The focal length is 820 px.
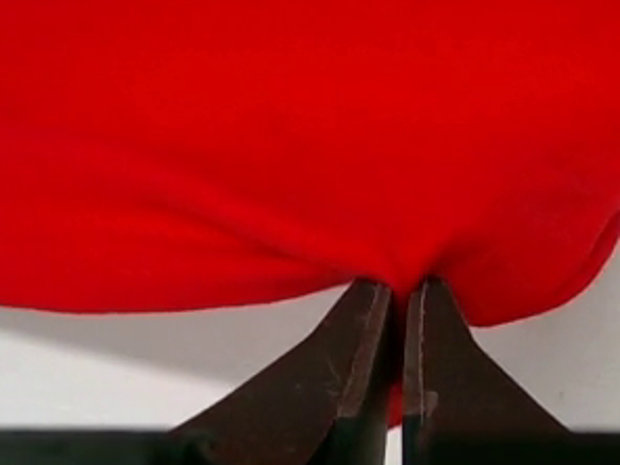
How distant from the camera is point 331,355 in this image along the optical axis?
0.340ft

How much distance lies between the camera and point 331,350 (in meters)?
0.105

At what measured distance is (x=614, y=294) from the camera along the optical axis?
30.8 centimetres

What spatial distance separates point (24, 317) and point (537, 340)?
0.766 ft

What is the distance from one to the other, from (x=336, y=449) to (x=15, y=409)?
1.184 ft

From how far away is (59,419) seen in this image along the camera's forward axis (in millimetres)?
398

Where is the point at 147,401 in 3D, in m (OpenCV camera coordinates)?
(-0.070, 0.074, 0.381)

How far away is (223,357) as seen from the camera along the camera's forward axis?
366 mm

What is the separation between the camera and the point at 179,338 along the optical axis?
14.66 inches

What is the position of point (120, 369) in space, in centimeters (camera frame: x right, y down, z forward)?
(-8.3, 6.1, 38.4)

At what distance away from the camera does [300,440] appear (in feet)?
0.250

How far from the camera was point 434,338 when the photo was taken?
10.8 cm

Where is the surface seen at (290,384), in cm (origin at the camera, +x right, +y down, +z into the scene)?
(-0.2, 1.7, 9.5)

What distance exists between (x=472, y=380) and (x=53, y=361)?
13.13 inches

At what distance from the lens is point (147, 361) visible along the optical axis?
0.379 m
